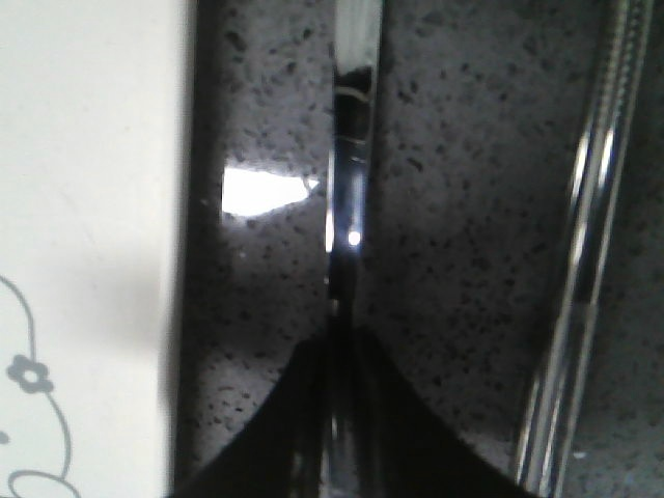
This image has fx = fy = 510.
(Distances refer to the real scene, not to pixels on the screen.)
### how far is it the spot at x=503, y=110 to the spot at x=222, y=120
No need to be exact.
~6 cm

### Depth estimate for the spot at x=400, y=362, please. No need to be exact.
~10 cm

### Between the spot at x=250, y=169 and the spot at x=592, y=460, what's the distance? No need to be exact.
~11 cm

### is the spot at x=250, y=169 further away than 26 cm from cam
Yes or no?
no

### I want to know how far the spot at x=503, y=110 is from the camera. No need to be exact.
~10 cm

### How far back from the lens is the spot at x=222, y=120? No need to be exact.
~11 cm

